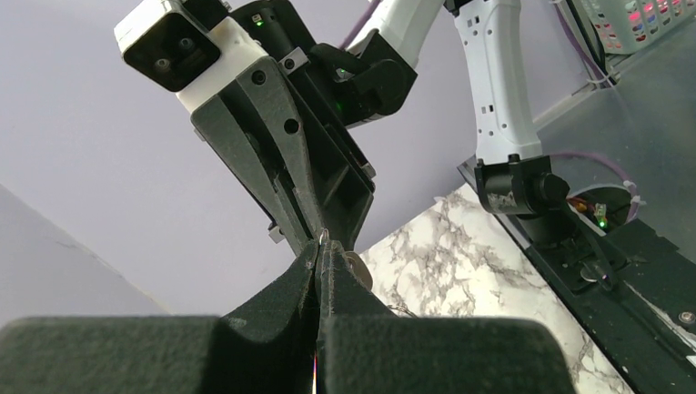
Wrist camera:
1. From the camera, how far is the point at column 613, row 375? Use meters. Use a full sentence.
The distance between the lens and the point at column 613, row 375 is 0.376m.
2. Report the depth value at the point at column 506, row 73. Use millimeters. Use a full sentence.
Looking through the camera, the point at column 506, row 73 is about 456mm away.
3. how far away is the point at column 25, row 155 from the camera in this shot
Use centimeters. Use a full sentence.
The camera sees the point at column 25, row 155 at a depth of 75.0cm.
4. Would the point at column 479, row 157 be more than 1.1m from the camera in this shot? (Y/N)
N
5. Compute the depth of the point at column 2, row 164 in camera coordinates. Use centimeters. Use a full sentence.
The distance from the camera to the point at column 2, row 164 is 75.3cm.
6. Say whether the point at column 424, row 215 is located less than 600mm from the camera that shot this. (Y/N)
N
